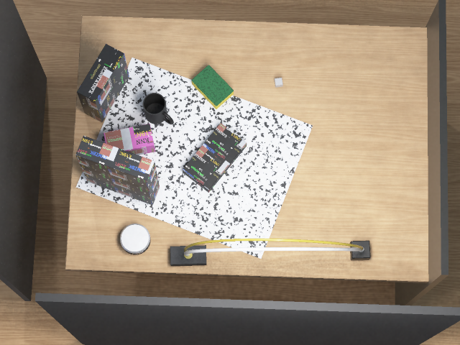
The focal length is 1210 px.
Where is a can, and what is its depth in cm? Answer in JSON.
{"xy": [135, 238], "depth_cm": 339.8}
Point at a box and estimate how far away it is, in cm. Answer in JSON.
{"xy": [118, 170], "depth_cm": 315.9}
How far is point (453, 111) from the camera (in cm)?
421.6
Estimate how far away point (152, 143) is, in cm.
341.8
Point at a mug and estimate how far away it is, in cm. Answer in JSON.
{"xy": [156, 109], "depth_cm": 351.7}
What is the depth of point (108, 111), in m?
3.515
